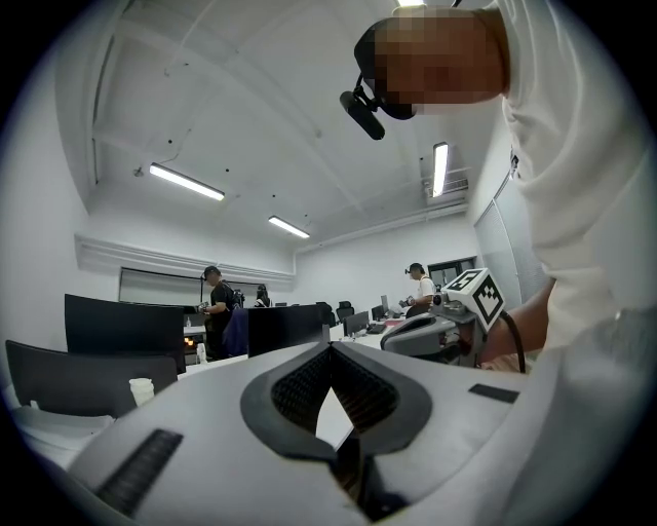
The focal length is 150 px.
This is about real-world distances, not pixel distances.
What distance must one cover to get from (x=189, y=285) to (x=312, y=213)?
3.605m

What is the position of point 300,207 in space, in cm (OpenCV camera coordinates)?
(-69.0, -138.4, 373.7)

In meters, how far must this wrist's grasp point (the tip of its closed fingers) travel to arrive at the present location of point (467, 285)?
0.210

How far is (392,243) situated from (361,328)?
249.9 centimetres

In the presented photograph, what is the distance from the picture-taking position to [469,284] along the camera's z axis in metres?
0.179

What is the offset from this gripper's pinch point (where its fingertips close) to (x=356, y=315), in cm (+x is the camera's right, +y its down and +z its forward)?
(39.1, 69.0, 194.0)

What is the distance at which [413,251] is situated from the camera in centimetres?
349.2

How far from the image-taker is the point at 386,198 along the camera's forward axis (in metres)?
3.610

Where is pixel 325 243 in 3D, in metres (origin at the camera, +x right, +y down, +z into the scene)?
(-0.054, -0.530, 4.513)

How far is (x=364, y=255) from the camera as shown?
4.085 meters

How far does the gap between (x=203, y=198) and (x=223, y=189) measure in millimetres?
599

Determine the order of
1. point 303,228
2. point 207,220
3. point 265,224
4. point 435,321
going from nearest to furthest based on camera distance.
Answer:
point 435,321
point 207,220
point 265,224
point 303,228

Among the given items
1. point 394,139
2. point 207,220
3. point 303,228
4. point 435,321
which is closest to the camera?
point 435,321

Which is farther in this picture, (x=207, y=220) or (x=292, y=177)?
(x=207, y=220)

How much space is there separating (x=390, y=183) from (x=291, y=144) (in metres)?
2.267

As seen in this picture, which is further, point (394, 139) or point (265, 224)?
point (265, 224)

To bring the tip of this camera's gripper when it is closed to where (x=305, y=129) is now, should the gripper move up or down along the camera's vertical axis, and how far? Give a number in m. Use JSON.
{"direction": "up", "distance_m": 2.032}

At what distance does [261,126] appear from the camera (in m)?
1.711

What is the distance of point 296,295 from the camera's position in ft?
16.449

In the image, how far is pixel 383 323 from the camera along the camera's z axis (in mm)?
2555

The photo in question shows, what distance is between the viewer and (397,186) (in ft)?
9.930

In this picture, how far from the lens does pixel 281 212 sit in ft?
12.586

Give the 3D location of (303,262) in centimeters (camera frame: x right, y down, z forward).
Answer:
(-80.9, 1.5, 508.8)

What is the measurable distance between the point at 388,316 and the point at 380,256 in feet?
5.016

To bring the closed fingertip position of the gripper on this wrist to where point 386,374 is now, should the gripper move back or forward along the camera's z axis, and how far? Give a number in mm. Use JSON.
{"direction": "back", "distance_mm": 49}

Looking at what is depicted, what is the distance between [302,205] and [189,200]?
270.0 cm

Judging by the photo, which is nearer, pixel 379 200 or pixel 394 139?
pixel 394 139
